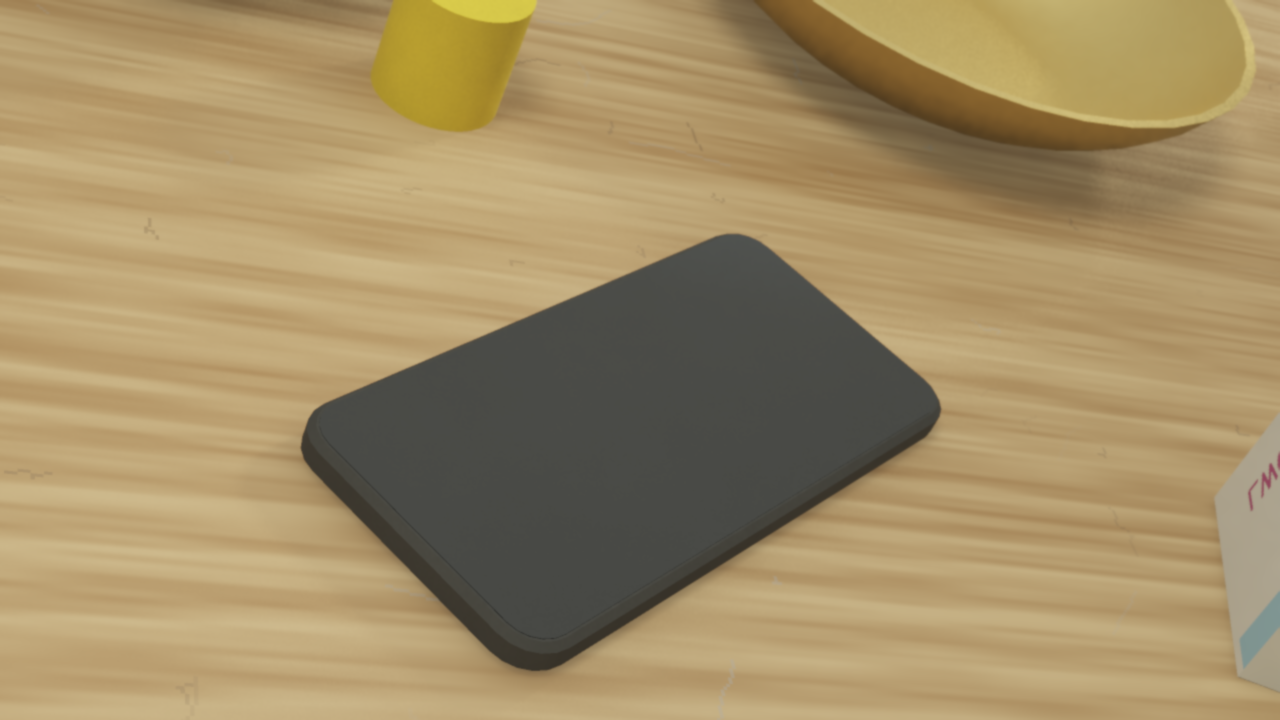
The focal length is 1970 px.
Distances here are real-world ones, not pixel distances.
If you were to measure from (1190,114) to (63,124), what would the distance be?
31.0cm

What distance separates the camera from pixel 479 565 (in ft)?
1.18

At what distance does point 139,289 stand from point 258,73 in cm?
8.7

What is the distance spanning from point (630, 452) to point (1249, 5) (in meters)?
0.40

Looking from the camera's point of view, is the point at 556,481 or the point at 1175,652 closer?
the point at 556,481

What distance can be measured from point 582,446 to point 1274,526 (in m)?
0.16

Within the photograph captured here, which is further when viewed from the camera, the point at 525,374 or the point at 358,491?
the point at 525,374

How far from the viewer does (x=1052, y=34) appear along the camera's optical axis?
61.5 cm

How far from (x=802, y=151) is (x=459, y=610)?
0.684 ft

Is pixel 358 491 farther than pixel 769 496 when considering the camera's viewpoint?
No

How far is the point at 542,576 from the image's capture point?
14.24 inches

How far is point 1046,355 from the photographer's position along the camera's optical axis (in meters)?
0.49

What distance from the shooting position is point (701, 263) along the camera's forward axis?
1.484ft

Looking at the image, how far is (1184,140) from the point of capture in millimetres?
604

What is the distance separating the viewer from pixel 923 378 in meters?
0.45

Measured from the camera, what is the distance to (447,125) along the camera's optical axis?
18.49 inches

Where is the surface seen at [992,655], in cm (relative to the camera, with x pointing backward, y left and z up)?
(-40.1, -7.2, -6.0)

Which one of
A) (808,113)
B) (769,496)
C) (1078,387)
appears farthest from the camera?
(808,113)

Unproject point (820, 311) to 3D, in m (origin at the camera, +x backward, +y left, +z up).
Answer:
(-0.455, -0.042, 0.011)

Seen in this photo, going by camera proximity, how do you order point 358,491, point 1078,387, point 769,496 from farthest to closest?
point 1078,387 > point 769,496 > point 358,491

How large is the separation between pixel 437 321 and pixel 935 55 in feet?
0.73

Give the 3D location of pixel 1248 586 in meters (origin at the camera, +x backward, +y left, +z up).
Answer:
(-0.433, -0.134, -0.050)

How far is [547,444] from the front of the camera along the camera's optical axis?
38.9 cm
